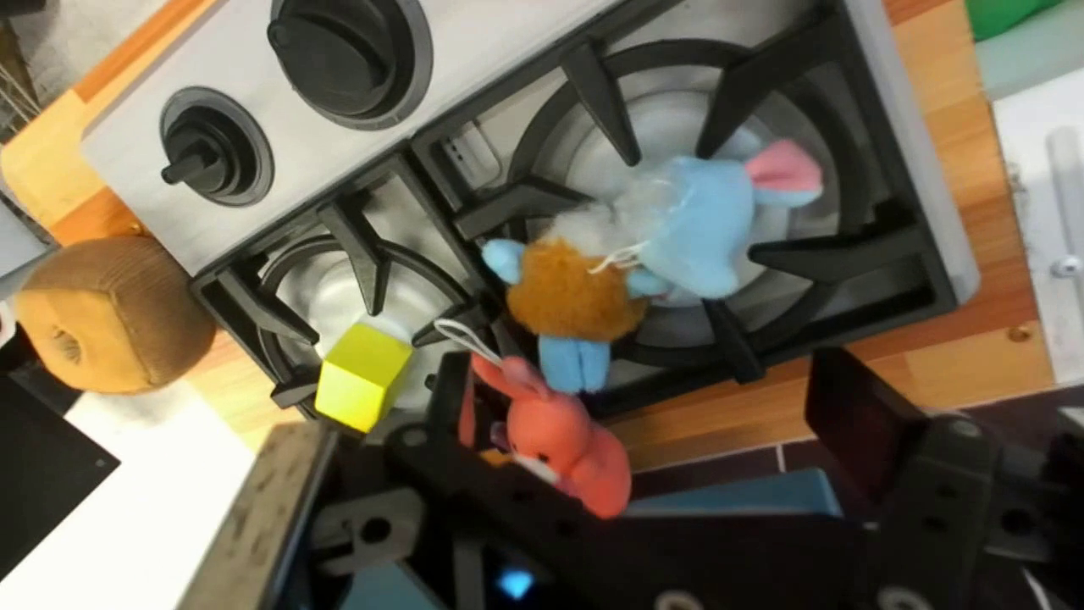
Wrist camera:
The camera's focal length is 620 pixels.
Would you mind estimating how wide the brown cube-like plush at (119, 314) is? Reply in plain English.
The brown cube-like plush at (119, 314) is approximately 7.4 cm in width.
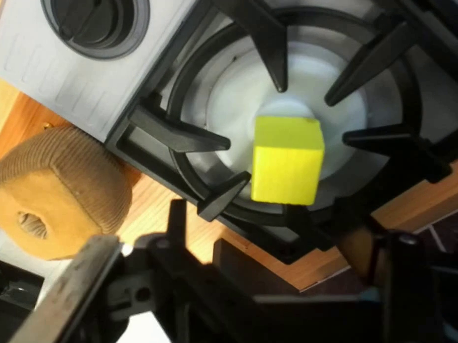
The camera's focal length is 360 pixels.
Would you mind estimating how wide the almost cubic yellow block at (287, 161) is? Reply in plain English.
The almost cubic yellow block at (287, 161) is approximately 2.8 cm in width.
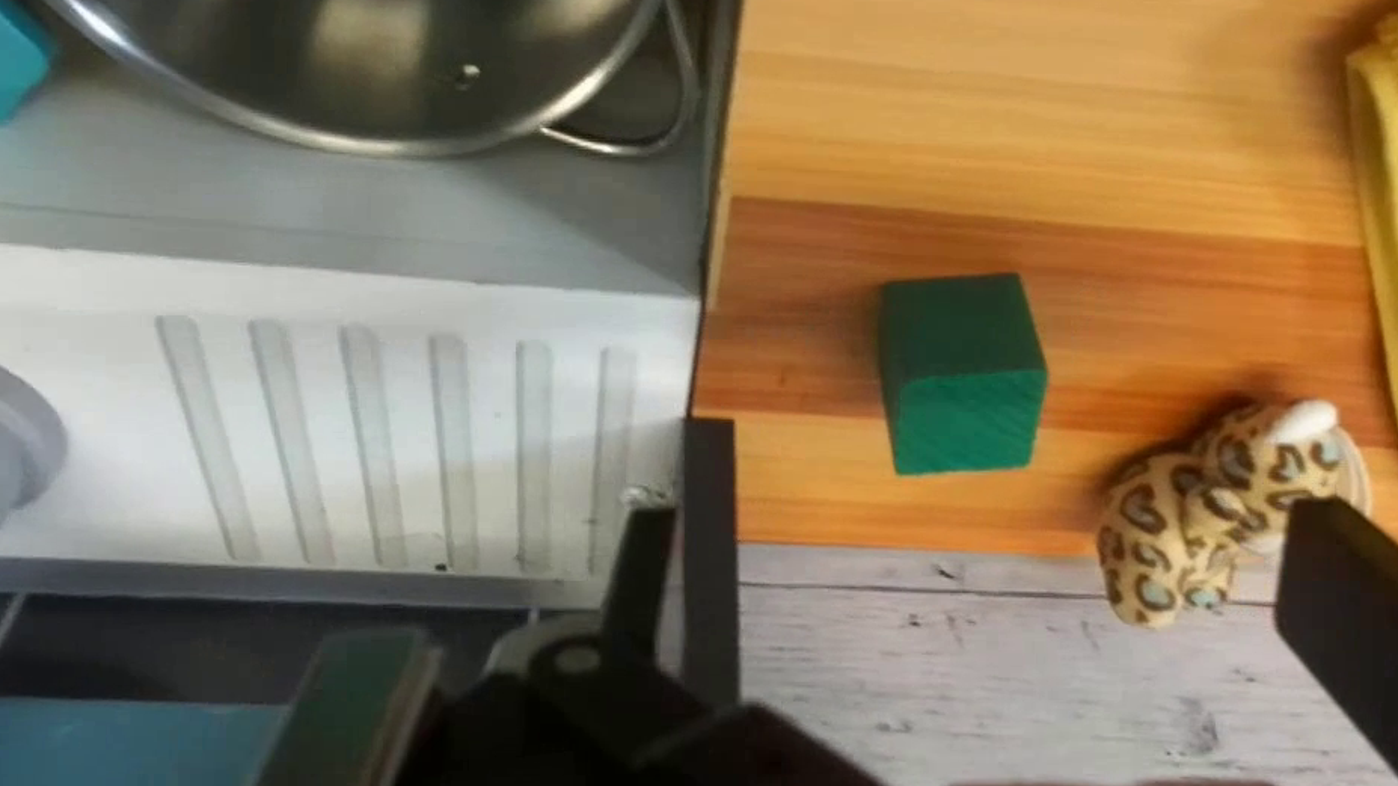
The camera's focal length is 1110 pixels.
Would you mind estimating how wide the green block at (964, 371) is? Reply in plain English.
The green block at (964, 371) is approximately 3.2 cm in width.
